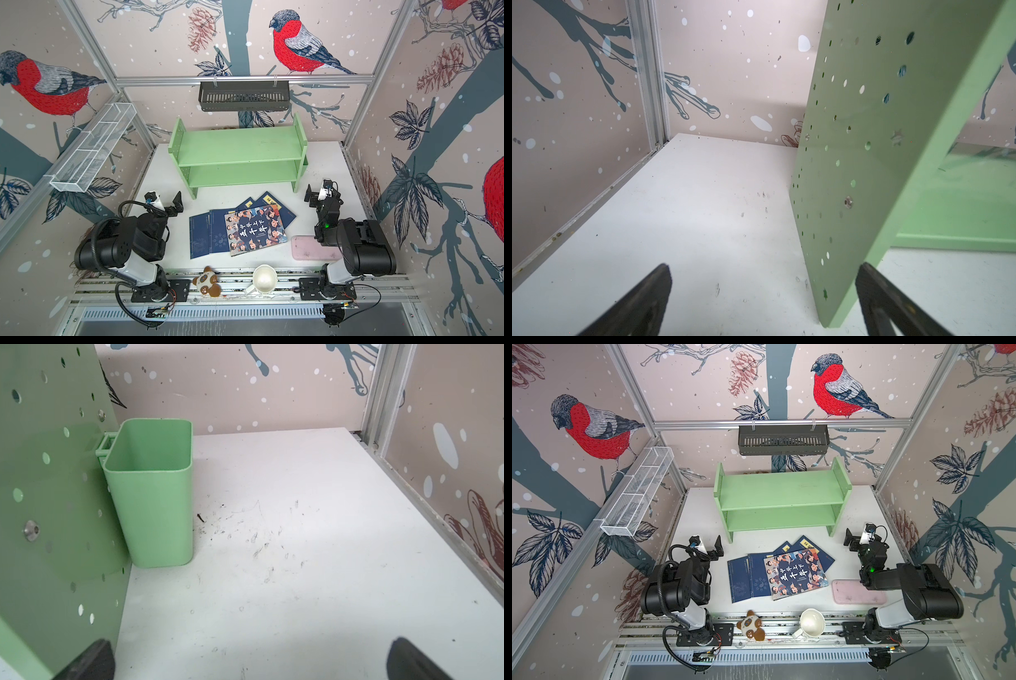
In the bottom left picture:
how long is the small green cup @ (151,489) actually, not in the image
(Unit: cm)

close to 12.8cm

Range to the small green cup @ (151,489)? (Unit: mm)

Maybe 199mm.

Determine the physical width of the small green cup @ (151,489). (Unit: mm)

That'd be about 57mm.

